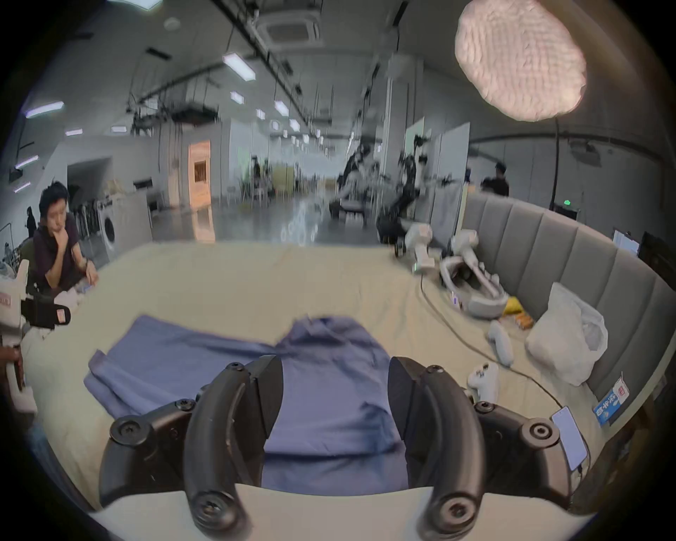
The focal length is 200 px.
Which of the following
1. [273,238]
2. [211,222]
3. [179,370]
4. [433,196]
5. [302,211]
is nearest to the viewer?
[179,370]

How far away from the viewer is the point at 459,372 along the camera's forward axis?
0.331 meters

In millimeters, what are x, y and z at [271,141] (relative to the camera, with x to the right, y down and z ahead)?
(-2305, -4506, 5768)

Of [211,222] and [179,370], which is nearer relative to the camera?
[179,370]

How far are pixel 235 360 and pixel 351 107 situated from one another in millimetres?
7777

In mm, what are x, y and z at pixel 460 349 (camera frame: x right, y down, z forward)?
(286, 185, 388)

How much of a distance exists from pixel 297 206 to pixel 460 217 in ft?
15.525

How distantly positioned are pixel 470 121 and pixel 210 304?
8484 millimetres

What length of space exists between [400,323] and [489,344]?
24.8 cm

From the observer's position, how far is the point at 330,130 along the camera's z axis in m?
5.875

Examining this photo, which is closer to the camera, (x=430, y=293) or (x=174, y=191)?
(x=430, y=293)

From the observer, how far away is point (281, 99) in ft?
16.572

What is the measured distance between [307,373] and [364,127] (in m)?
7.460

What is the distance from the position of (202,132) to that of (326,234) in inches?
253.30

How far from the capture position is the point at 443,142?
2.482m

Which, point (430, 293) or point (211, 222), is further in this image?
point (211, 222)

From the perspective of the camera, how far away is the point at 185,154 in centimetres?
489.8

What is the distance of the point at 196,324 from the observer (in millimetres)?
396

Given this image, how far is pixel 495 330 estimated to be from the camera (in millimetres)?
393

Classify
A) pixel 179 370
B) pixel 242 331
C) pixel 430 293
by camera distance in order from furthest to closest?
pixel 430 293 > pixel 242 331 > pixel 179 370

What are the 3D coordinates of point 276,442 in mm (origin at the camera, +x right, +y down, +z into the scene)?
(-88, 244, 205)

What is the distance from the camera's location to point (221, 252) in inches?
31.84

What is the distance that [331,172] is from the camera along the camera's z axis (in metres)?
6.355
